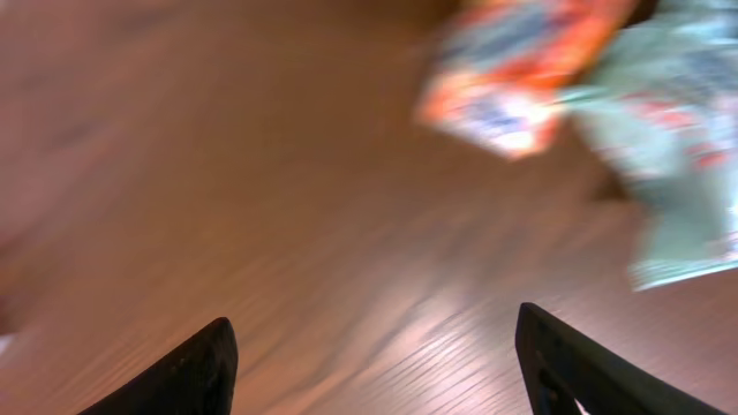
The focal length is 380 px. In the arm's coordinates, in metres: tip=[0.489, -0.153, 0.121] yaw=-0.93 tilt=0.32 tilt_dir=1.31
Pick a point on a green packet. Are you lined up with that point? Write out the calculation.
Green packet: at (652, 104)
Going straight down, the gripper lands at: (411, 228)
Gap right in the image ≈ 0.096 m
Gap up in the image ≈ 0.065 m
Image right, in the arm's axes = (cos(yaw), sin(yaw)) = (cos(-0.93), sin(-0.93)) = (0.598, -0.802)
Image up, in the arm's axes = (-sin(yaw), cos(yaw)) = (0.802, 0.598)
Move = gap right · image right + gap up · image up = 0.096 · (0.598, -0.802) + 0.065 · (0.802, 0.598) = (0.110, -0.038) m
Target = tip + move = (0.489, -0.153) + (0.110, -0.038) = (0.599, -0.191) m
Distance to move = √(0.110² + (-0.038)²) = 0.116 m
Lined up (within 0.02 m)? 0.116 ≥ 0.02, so no
